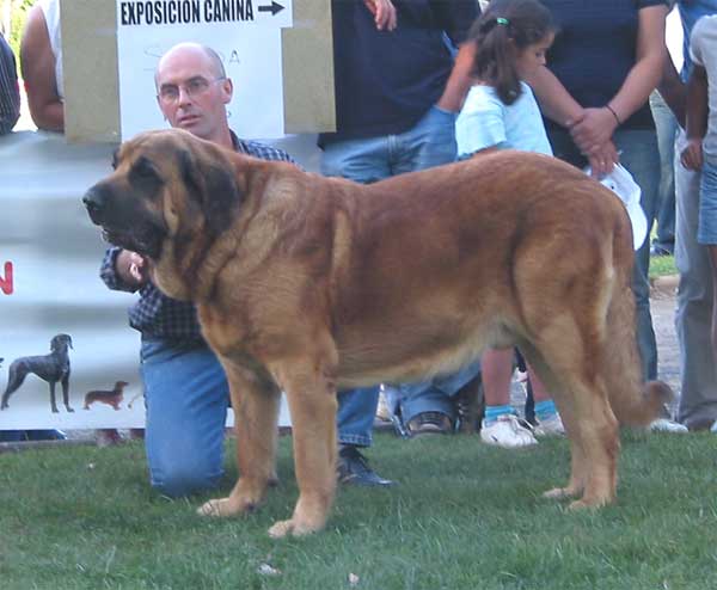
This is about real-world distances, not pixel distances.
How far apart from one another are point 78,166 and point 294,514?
15.4 ft

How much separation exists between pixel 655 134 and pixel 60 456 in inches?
135

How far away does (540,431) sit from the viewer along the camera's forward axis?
45.0ft

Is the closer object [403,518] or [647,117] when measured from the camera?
[403,518]

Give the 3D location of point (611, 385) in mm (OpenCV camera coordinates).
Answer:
(952, 340, 10406)

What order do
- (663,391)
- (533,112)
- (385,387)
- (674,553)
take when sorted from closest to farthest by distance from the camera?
(674,553) → (663,391) → (533,112) → (385,387)

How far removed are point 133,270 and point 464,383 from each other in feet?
11.4

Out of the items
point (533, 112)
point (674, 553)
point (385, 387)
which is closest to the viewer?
point (674, 553)

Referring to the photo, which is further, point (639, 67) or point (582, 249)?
point (639, 67)

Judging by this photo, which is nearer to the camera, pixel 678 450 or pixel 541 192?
pixel 541 192

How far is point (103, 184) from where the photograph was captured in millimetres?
9156

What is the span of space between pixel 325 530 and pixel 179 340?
7.53 ft

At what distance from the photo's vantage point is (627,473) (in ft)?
37.6

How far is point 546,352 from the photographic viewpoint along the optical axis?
398 inches

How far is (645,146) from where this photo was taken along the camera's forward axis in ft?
45.5

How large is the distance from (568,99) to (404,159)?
0.84 m

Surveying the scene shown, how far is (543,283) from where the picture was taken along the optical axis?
9.91m

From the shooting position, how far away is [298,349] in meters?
9.53

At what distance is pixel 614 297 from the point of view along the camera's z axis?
10242mm

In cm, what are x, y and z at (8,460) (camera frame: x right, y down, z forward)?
(-167, 79, 1321)

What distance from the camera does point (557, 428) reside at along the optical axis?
13672 millimetres

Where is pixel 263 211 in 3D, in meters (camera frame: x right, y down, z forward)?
(-0.33, -0.29, 9.61)

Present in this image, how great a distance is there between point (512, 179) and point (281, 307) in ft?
3.59
